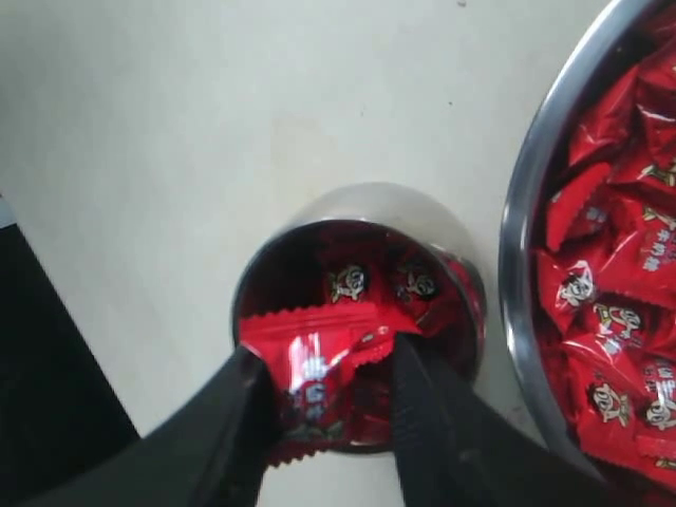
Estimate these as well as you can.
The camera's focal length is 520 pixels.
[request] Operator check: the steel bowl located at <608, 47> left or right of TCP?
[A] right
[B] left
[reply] A
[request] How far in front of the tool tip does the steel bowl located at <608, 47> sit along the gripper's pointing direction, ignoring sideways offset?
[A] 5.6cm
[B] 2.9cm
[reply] A
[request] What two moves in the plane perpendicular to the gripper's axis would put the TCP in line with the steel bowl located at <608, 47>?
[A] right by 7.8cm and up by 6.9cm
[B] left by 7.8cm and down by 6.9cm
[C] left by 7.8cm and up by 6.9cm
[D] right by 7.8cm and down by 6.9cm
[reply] A
